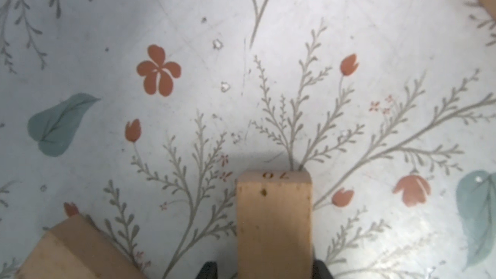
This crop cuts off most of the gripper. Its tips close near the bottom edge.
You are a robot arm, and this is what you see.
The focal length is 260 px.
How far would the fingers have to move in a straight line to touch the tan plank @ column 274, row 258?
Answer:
Approximately 1.8 cm.
